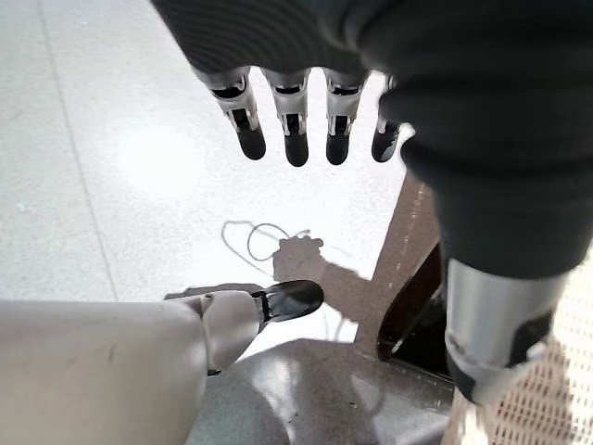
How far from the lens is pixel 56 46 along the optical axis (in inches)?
23.11

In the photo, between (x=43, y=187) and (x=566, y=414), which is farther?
(x=43, y=187)

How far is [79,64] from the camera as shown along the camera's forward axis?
1.917 ft

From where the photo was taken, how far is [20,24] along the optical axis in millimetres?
589

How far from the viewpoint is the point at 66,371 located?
143 millimetres

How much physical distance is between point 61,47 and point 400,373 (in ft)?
3.069

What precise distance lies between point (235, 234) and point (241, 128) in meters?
0.423

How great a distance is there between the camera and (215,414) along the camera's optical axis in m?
0.504

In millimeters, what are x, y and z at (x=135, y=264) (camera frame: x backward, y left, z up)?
(-524, 301, -45)

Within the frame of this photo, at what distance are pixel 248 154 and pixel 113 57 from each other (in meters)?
0.646

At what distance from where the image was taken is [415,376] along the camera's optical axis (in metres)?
0.549

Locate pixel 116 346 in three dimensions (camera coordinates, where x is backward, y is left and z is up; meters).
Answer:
(-0.166, 0.106, -0.061)

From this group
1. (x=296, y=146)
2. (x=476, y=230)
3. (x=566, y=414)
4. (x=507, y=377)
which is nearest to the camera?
(x=476, y=230)

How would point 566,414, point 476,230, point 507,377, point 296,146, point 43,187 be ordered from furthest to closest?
1. point 43,187
2. point 566,414
3. point 296,146
4. point 507,377
5. point 476,230

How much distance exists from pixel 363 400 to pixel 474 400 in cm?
50.3

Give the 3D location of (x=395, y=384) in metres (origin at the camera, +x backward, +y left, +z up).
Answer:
(-0.544, -0.172, -0.271)

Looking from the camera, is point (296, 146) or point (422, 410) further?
point (422, 410)

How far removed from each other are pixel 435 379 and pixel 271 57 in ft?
2.048

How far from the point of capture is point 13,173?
533mm

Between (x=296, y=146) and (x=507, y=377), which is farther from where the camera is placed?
(x=296, y=146)

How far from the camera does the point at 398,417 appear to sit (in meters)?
0.533

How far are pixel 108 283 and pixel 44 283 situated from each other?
10.8 centimetres

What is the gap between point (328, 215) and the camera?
588 millimetres
